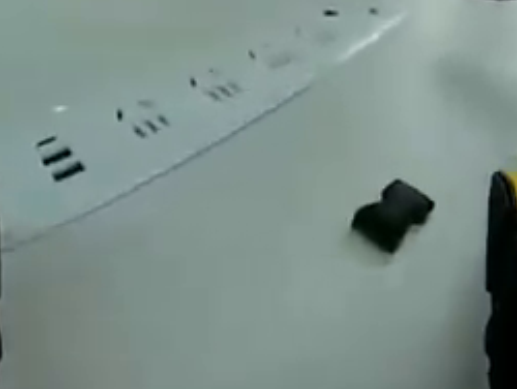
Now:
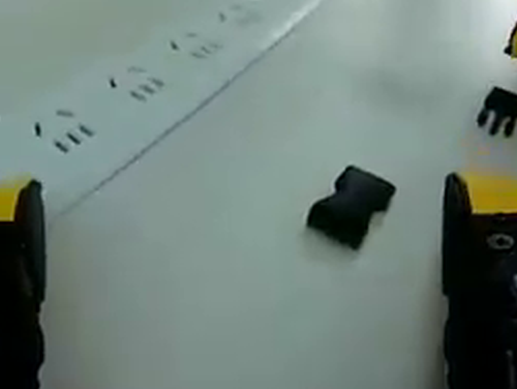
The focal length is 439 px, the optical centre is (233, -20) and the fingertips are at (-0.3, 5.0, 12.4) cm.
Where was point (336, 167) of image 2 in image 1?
[385, 180]
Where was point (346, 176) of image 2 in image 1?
[392, 188]
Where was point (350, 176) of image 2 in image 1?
[396, 188]
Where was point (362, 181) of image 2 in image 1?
[406, 193]
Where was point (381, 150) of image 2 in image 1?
[430, 168]
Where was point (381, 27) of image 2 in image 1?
[449, 56]
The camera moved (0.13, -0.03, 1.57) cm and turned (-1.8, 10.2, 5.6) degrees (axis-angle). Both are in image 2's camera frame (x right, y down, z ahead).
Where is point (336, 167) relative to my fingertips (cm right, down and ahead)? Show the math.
In image 1: (385, 180)
Lens distortion: too large to triangulate
Depth ≈ 15.3 cm
Right of the camera ≈ 3.9 cm
Down from the camera ≈ 7.1 cm
Offset = (right, down, depth) − fingertips = (3.9, 7.1, 15.3) − (-0.3, 5.0, 12.4) = (4.2, 2.1, 2.9) cm
Would the fingertips close on that exact spot? no
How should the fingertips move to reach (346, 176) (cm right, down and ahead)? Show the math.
In image 1: (392, 188)
Lens distortion: too large to triangulate
Depth ≈ 13.8 cm
Right of the camera ≈ 3.9 cm
Down from the camera ≈ 6.8 cm
Offset = (right, down, depth) − fingertips = (3.9, 6.8, 13.8) − (-0.3, 5.0, 12.4) = (4.2, 1.8, 1.4) cm
Would the fingertips close on that exact spot? maybe
